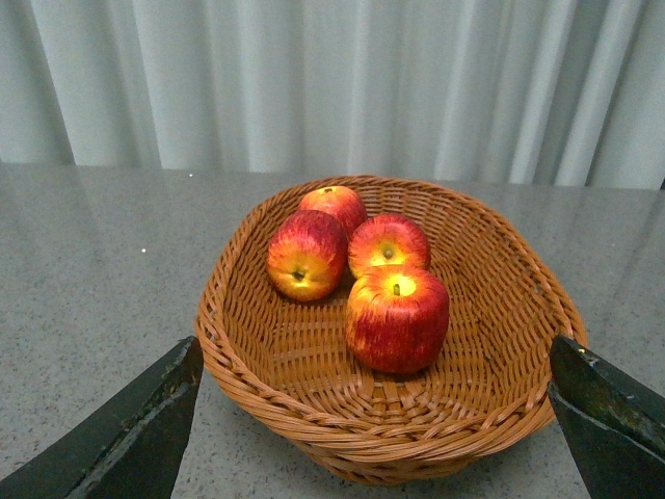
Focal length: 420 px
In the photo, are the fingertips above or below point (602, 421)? Above
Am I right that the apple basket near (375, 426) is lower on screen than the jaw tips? Yes
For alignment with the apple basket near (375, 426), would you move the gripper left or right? Right
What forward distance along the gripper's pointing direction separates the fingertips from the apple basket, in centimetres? 4.2 cm
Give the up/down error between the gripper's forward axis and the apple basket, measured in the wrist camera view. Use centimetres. Down: 8.6 cm
